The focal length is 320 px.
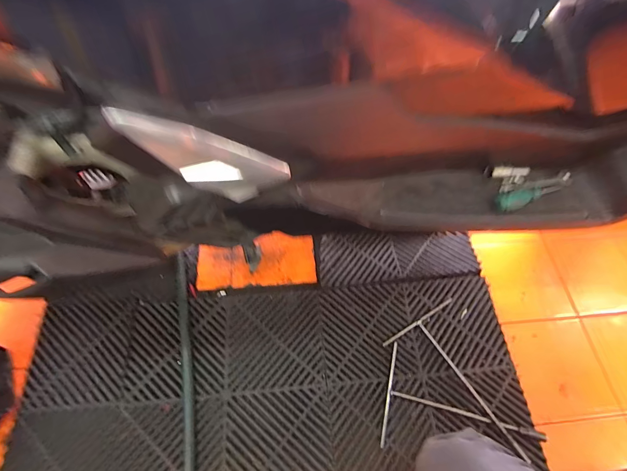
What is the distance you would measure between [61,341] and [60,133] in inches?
18.85

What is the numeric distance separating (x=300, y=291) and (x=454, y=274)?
36.4 centimetres

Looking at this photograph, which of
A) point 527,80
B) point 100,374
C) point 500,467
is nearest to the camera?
point 500,467

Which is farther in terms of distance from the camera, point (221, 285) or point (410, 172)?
point (221, 285)

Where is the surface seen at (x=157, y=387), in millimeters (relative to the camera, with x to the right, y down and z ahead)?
(-307, 299, 636)

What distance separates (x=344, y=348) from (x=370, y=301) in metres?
0.12

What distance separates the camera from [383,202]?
19.31 inches

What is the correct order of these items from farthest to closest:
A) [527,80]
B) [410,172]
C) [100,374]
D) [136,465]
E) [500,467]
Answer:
[100,374] > [136,465] > [410,172] > [527,80] > [500,467]

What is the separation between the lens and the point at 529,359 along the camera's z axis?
69.9cm

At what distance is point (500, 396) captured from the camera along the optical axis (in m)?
0.64

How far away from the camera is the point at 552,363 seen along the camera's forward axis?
2.260 feet

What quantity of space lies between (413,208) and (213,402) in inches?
20.51

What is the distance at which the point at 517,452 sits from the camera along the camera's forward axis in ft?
1.92

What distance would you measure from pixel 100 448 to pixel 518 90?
893 mm

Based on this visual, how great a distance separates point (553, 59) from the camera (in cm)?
38.0

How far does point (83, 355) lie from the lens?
650 millimetres

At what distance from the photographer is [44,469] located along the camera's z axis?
0.56 meters

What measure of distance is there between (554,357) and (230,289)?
0.72m

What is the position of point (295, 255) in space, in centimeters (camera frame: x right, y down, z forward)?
(-4.4, 4.8, 77.9)

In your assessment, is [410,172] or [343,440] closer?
[410,172]

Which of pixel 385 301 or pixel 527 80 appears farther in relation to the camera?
pixel 385 301

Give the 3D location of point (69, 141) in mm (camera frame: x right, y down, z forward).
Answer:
(-305, -117, 403)

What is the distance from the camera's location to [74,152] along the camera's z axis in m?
0.42
